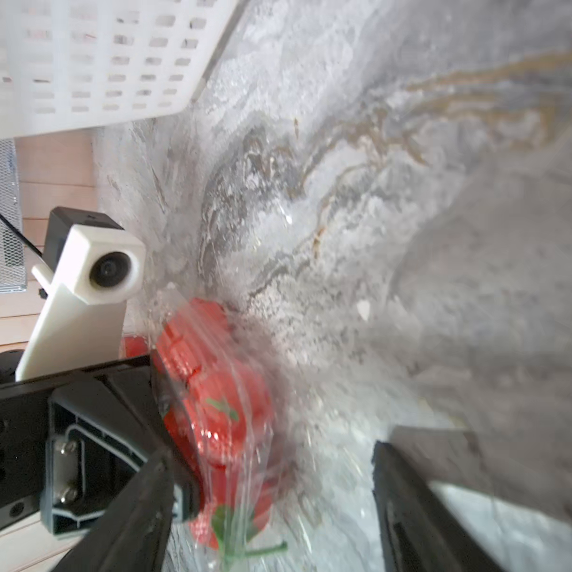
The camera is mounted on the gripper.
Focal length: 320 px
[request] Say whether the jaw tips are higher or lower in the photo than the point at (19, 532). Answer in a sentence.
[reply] In the photo, the jaw tips appear higher than the point at (19, 532).
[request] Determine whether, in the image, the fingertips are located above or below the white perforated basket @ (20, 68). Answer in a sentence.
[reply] The fingertips appear below the white perforated basket @ (20, 68) in the image.
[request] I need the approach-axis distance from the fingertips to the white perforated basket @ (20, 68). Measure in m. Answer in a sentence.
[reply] The forward distance from the fingertips along the gripper's axis to the white perforated basket is 0.075 m.
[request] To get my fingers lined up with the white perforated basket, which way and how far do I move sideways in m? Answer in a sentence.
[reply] I need to move sideways to line up with the white perforated basket, and the move is 0.096 m left.
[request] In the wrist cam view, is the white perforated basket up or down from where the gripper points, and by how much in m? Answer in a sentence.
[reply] Aligning the fingers with the white perforated basket, as seen in the wrist camera, takes a vertical move of 0.101 m up.
